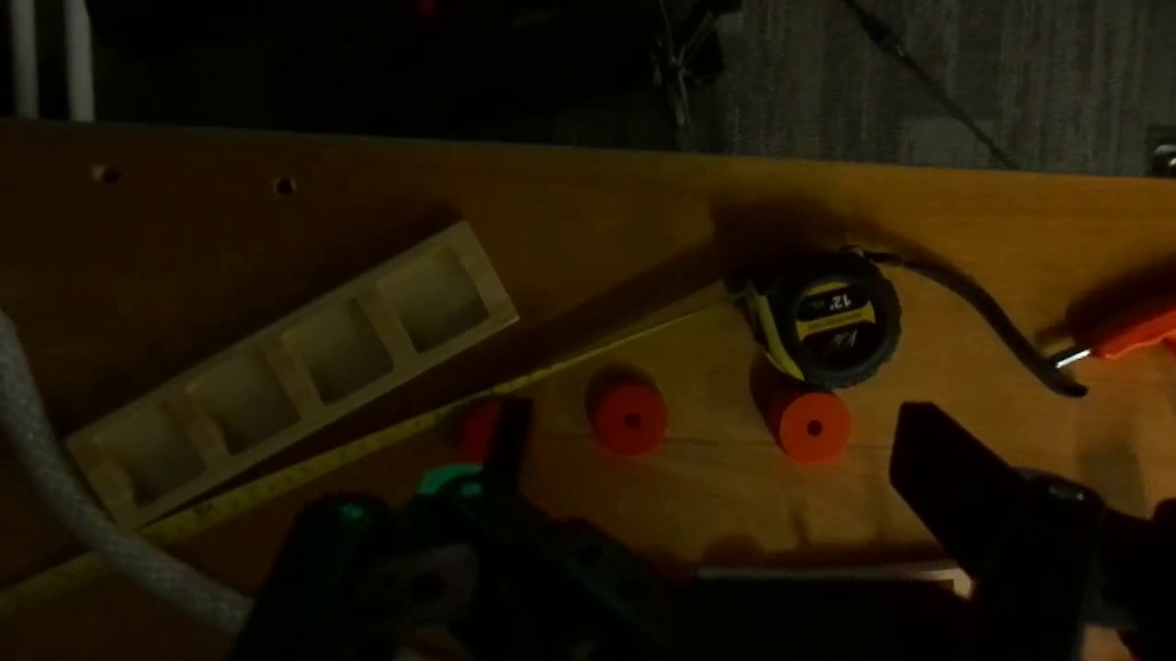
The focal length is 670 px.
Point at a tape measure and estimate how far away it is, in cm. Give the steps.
Location: (822, 306)
Endpoints: (763, 346), (897, 294)
Apparent size = sqrt((897 - 763)**2 + (346 - 294)**2) = 144 px
Real size ~ 6.3 cm
Distance from the camera = focal length * real size / apparent size = 670 * 6.3 / 144 = 29.3 cm
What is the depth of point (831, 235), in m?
0.335
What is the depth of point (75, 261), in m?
0.328
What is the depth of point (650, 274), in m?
0.336
